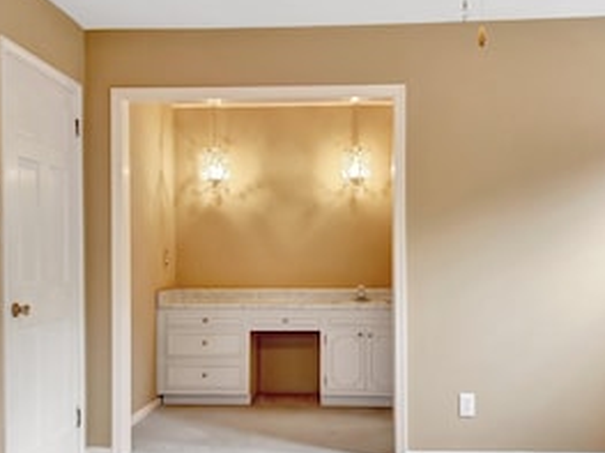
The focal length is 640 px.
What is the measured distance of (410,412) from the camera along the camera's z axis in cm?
364

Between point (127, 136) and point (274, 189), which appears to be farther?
point (274, 189)

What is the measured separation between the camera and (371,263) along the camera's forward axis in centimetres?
557

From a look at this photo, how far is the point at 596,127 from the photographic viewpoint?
3630 mm

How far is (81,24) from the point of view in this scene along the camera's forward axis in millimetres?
3794

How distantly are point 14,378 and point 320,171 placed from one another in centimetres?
325

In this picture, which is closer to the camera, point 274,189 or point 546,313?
point 546,313

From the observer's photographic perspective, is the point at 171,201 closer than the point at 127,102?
No

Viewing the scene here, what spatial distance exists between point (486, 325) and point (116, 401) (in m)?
2.23

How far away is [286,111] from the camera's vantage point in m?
5.61

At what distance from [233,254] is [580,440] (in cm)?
320

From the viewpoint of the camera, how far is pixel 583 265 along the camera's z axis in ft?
11.8

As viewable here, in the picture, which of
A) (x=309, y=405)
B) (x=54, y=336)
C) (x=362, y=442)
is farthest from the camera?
(x=309, y=405)

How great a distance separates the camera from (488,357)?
363 centimetres

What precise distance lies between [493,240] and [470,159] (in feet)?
1.59

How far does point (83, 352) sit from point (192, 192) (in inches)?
88.1

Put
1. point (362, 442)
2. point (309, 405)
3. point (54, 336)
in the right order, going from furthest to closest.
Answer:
point (309, 405) > point (362, 442) > point (54, 336)

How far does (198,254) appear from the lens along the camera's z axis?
5706 millimetres

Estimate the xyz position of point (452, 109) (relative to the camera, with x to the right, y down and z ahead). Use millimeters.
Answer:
(874, -675, 3719)

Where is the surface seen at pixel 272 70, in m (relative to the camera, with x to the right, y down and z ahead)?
(-0.17, -0.92, 3.81)

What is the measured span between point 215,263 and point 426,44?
282 cm

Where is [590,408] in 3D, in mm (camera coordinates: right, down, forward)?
(1651, 1047, 3574)

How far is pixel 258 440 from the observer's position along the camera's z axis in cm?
410
